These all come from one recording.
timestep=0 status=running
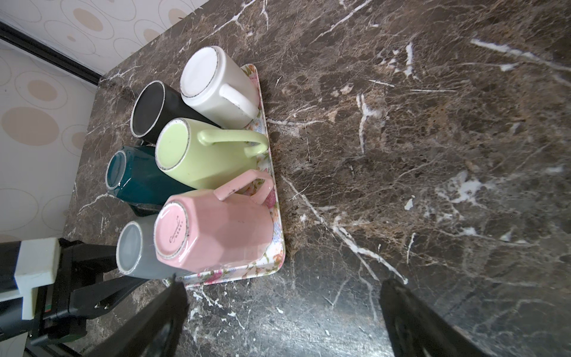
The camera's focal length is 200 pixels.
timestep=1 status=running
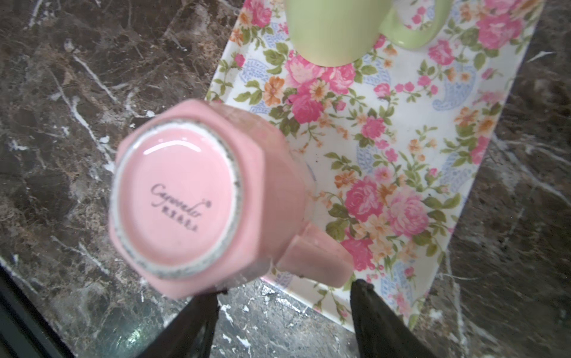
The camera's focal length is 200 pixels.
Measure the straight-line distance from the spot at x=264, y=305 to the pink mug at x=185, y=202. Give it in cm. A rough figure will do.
About 15 cm
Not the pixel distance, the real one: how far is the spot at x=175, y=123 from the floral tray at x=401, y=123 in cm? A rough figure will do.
About 16 cm
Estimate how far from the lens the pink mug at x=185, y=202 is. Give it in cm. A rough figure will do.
About 6 cm
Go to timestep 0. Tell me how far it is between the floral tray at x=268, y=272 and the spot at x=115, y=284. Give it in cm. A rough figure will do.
About 18 cm
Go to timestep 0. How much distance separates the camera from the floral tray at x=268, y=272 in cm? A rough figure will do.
About 23 cm
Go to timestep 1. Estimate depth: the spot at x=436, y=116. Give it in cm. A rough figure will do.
About 16 cm
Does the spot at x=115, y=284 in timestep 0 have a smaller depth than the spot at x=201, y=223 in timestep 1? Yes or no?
No
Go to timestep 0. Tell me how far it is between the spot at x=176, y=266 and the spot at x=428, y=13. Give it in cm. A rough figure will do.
About 36 cm
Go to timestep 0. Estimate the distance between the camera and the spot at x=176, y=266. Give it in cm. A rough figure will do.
About 17 cm
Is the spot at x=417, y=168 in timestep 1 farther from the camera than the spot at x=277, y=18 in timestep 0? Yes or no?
No
